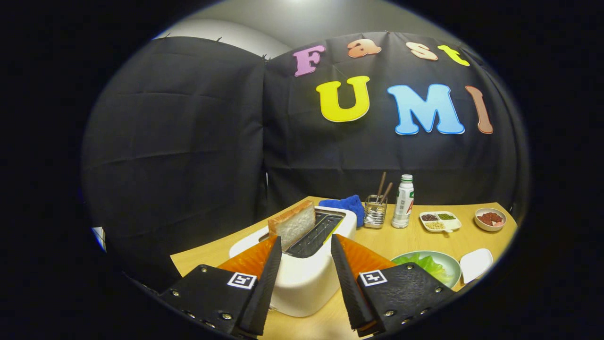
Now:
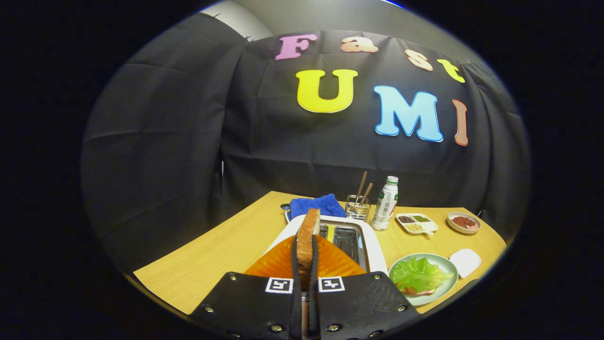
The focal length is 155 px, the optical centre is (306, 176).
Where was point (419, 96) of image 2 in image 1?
[432, 89]
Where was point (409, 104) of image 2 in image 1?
[424, 99]
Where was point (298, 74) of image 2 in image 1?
[318, 88]
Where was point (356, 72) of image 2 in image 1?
[367, 77]
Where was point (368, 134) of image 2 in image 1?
[389, 136]
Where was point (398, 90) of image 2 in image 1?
[410, 87]
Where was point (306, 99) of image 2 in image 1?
[329, 111]
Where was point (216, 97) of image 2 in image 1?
[251, 117]
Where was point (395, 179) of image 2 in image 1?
[409, 177]
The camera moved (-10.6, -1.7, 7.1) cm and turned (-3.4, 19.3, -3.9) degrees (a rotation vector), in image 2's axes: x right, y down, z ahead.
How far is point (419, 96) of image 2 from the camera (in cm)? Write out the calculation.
In image 1: (432, 89)
Lens distortion: too large to triangulate
Depth by eye ≈ 52.7 cm
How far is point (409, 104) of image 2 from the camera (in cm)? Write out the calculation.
In image 1: (424, 99)
Lens distortion: too large to triangulate
Depth by eye ≈ 55.6 cm
